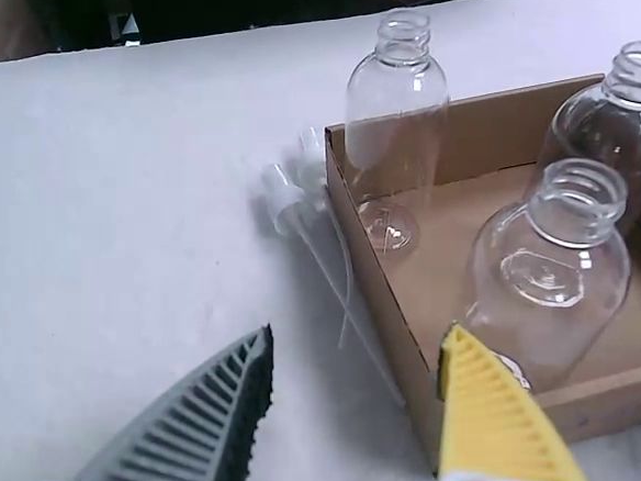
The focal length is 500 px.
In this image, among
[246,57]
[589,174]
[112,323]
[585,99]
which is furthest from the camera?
[246,57]

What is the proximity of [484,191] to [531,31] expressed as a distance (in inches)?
6.90

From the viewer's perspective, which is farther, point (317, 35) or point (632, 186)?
point (317, 35)

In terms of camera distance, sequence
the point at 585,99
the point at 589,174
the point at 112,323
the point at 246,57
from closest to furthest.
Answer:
the point at 589,174, the point at 585,99, the point at 112,323, the point at 246,57

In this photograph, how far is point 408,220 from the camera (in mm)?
235

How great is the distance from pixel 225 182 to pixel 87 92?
0.128 m

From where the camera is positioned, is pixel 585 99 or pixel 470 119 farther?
pixel 470 119

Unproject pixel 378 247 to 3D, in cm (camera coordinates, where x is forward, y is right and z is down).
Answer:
(23.8, 2.7, 0.3)

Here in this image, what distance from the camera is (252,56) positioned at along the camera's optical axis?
349 mm

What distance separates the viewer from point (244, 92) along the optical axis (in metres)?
0.325

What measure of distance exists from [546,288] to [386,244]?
0.346ft

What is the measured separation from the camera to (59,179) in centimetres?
27.8

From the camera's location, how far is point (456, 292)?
23.4cm

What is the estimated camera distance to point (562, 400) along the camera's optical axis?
0.472ft

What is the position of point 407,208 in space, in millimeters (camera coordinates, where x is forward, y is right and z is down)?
(228, 40, -15)

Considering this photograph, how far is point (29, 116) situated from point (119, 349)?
7.19 inches

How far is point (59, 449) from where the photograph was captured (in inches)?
7.62

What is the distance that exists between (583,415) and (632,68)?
0.108 metres

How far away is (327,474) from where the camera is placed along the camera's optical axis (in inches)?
7.49

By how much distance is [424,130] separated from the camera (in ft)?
0.634

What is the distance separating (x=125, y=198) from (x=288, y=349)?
127 millimetres

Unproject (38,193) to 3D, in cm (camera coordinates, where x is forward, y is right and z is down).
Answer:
(27.1, -15.6, -2.6)

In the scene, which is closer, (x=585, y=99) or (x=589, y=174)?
(x=589, y=174)
